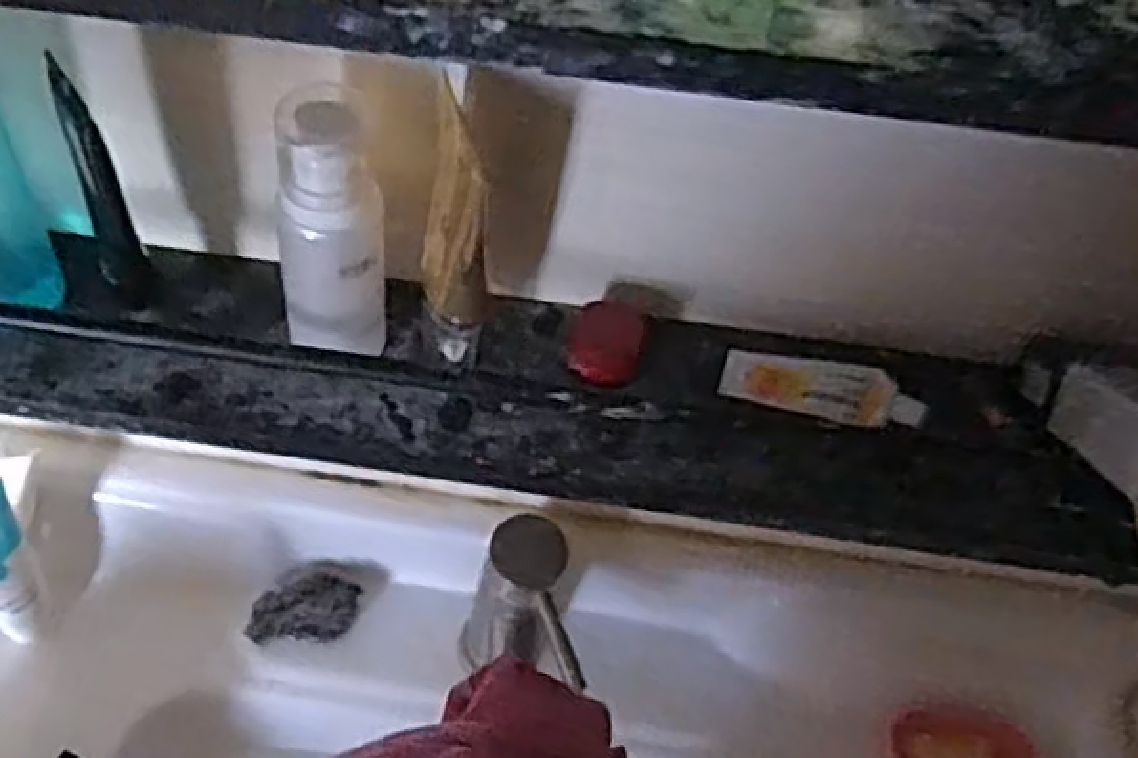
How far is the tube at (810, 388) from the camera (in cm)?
49.3
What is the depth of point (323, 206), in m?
0.430
